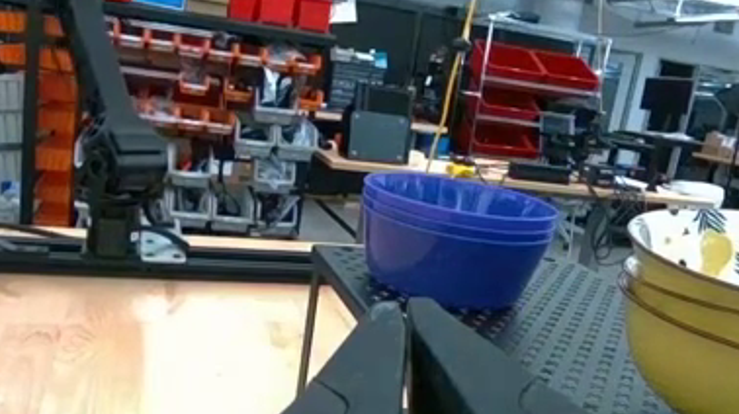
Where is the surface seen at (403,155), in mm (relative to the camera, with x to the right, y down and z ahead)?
(135, -212, 2624)

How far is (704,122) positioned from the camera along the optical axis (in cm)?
452.9

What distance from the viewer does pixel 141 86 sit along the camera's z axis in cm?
234.2

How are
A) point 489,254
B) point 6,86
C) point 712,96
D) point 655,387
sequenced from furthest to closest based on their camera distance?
point 712,96 → point 6,86 → point 489,254 → point 655,387

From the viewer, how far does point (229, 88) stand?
2388 millimetres

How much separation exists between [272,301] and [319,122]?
218.3 centimetres

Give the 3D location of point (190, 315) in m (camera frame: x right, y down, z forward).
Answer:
(-0.181, 0.109, 0.626)

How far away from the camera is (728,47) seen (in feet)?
16.985

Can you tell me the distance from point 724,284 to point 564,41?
16.629ft

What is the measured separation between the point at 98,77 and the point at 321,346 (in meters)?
0.393

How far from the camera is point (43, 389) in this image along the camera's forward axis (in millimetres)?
448

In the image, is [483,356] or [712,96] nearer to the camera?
[483,356]

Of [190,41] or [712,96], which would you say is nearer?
[190,41]

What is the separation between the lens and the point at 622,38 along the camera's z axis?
5.101 metres

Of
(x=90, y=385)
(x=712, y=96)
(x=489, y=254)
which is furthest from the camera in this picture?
(x=712, y=96)

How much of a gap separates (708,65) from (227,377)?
5.605 meters

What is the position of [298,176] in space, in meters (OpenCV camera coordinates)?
(-0.294, -0.122, 2.569)

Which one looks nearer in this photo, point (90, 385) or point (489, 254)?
point (489, 254)

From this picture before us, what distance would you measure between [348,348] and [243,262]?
2.311 ft

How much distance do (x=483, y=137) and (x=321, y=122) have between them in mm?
1396

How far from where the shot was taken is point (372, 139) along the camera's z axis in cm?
257.7

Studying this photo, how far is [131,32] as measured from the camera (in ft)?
7.334

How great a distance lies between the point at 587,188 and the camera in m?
2.825
